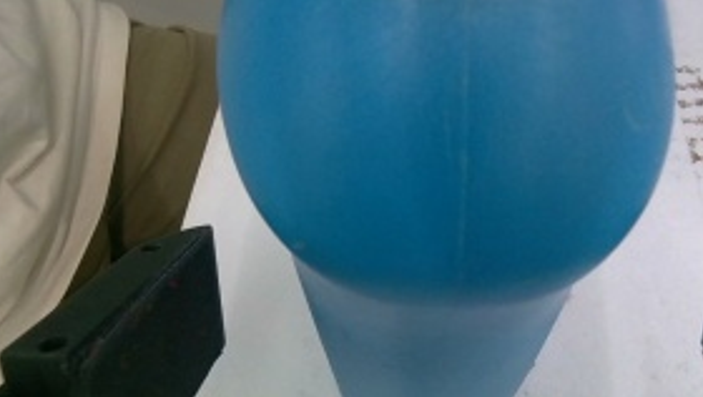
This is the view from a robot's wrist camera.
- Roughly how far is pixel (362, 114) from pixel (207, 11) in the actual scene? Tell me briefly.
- ~1301 mm
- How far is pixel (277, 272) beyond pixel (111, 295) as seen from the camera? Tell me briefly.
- Looks like 151 mm.
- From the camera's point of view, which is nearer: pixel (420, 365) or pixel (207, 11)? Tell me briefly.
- The closer one is pixel (420, 365).
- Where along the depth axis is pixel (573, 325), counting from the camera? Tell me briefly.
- The camera is 202 mm from pixel (573, 325).
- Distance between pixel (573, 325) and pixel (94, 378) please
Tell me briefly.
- Estimated: 182 mm.
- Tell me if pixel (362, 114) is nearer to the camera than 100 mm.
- Yes.
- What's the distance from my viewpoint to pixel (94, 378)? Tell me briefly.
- It's 63 mm away.
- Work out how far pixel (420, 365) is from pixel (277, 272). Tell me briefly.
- Approximately 154 mm.
